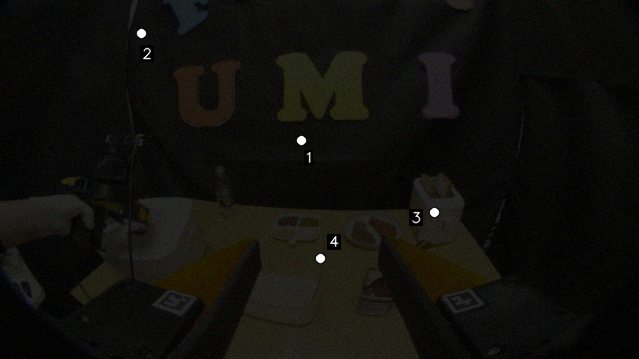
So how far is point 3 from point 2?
145.6 cm
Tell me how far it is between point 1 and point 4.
51.5 cm
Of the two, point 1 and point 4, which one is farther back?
point 1
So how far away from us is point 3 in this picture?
60.7 cm
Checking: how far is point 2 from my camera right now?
69.4 cm
